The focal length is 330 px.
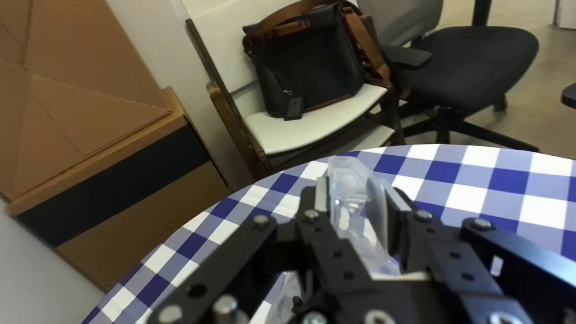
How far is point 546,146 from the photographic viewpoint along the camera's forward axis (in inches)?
50.81

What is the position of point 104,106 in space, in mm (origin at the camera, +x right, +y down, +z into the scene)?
(-489, -150, 880)

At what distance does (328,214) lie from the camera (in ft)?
0.432

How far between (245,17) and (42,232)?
0.935 metres

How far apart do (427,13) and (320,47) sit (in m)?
0.556

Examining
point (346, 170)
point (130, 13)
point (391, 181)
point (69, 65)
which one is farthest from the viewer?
point (130, 13)

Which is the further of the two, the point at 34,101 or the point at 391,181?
the point at 34,101

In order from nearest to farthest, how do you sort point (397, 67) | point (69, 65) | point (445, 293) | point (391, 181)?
point (445, 293) → point (391, 181) → point (69, 65) → point (397, 67)

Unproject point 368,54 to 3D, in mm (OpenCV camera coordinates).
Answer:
(267, -361, 1100)

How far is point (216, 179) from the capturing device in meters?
1.074

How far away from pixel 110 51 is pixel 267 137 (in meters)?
0.513

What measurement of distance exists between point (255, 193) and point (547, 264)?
0.541 metres

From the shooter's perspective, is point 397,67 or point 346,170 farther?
point 397,67

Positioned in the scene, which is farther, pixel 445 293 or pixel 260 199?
pixel 260 199

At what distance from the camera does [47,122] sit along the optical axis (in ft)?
2.765

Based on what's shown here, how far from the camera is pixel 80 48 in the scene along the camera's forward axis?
2.605ft

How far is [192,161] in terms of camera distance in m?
1.014

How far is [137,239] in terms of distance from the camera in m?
1.051

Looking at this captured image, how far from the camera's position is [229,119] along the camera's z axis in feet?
3.186

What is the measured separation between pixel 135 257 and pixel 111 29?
0.694 m

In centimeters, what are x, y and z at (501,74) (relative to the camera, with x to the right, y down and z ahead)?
(66.6, -27.7, 103.3)

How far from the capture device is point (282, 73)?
3.936ft

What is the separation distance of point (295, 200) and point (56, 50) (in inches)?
26.72
